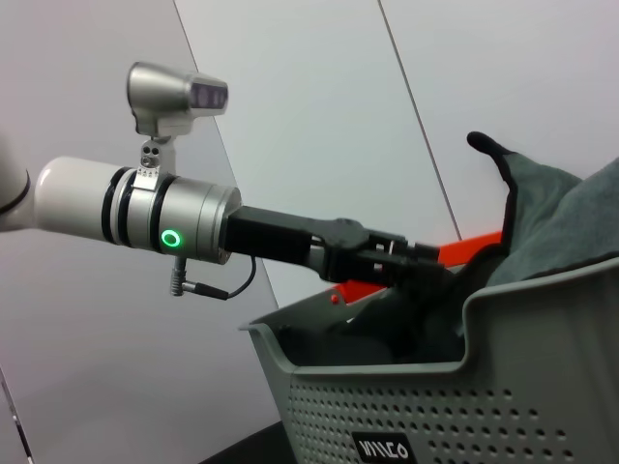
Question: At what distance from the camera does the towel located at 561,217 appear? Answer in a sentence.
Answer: The towel located at 561,217 lies at roughly 35.5 cm from the camera.

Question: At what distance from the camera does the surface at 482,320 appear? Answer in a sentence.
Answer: The surface at 482,320 lies at roughly 28.6 cm from the camera.

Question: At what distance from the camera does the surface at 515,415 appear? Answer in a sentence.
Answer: The surface at 515,415 lies at roughly 29.2 cm from the camera.

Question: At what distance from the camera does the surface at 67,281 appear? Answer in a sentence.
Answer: The surface at 67,281 lies at roughly 80.1 cm from the camera.

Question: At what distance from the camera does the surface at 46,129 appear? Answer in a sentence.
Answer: The surface at 46,129 lies at roughly 81.8 cm from the camera.

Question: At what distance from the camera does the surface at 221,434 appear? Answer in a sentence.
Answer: The surface at 221,434 lies at roughly 88.8 cm from the camera.

